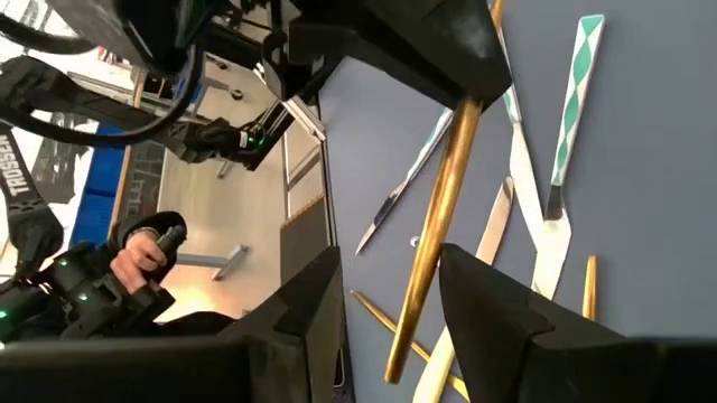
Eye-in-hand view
Which side of the green-and-white patterned handle at pixel (590,24), right or left as the camera sees it, would you poke so that it slides farther from the yellow knife handle at pixel (441,371)? Left
If you index the photo as a matrix with rows counted from the top, does the yellow knife handle at pixel (441,371) sit in a later row than the green-and-white patterned handle at pixel (590,24)? Yes
Seen from the wrist camera, if the arm fetches the green-and-white patterned handle at pixel (590,24) and brings it back to the gripper's starting point, is the trip out a move to the left? No
